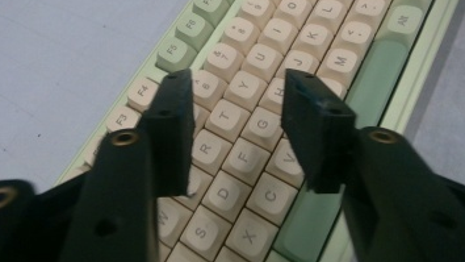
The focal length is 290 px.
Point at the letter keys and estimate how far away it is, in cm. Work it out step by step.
Position in the image: (254, 86)
Opposite edges: (238, 105), (252, 75)
Size in the image = √((252 - 238)² + (105 - 75)²) = 33 px
Real size ≈ 1.7 cm
Depth = focal length × real size / size in the image = 290 × 1.7 / 33 = 14.9 cm
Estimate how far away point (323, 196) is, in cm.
12.1
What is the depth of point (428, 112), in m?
0.15
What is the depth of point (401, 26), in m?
0.14
